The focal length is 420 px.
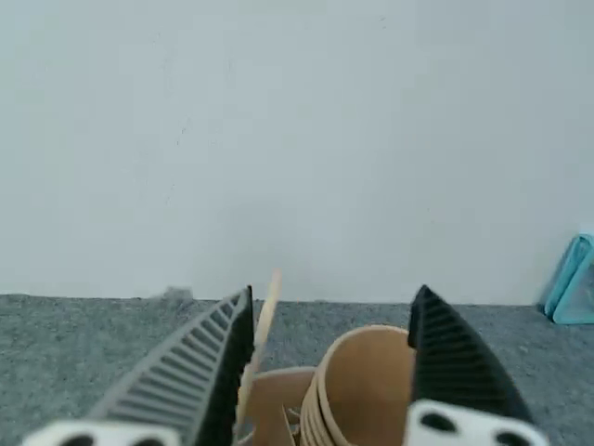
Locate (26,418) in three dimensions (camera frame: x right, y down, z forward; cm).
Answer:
(-19.1, 13.6, 29.6)

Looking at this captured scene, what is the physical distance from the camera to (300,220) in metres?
0.440

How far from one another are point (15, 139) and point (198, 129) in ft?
0.478

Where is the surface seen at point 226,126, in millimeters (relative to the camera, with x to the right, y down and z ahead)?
(-60, -86, 366)

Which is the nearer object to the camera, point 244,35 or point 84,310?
point 244,35

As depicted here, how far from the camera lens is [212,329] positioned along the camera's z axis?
0.099m

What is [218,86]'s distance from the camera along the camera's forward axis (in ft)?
1.124

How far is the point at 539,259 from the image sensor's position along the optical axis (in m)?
0.534

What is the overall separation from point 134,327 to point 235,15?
0.273 meters

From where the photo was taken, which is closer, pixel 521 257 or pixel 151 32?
pixel 151 32

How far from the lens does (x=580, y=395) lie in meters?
0.413

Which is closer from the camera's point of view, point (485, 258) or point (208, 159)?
point (208, 159)

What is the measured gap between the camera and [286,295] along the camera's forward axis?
501 mm

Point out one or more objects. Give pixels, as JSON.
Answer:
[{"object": "cups", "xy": [367, 385]}, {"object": "single wooden chopstick", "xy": [264, 321]}]

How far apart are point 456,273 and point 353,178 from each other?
0.209 meters

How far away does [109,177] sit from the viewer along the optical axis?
37.7 centimetres

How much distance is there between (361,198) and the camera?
43.4 centimetres

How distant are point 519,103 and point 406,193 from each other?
0.430 feet
